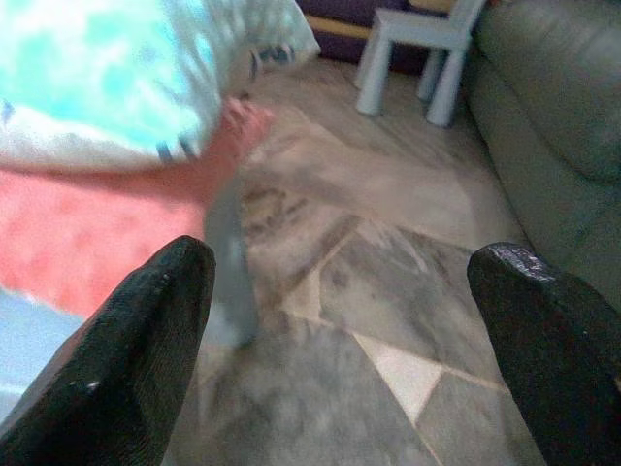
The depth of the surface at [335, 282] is 72.3 cm.
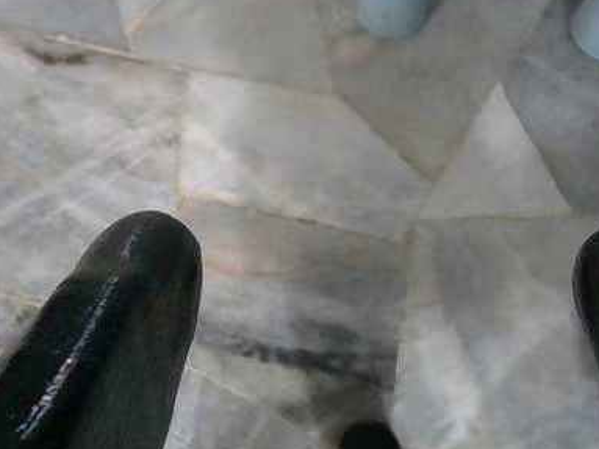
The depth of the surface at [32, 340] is 7.0 cm.
